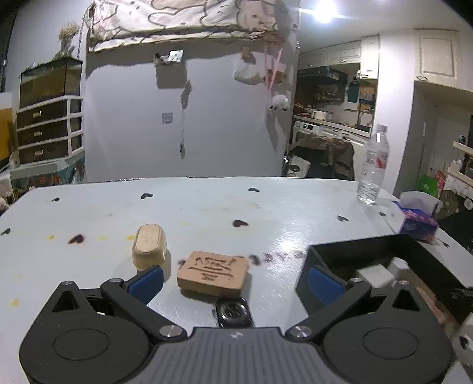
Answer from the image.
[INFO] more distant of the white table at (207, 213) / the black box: The white table
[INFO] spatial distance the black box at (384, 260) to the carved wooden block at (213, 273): 0.254 metres
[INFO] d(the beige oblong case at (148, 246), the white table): 0.178 metres
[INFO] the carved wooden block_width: 0.076 metres
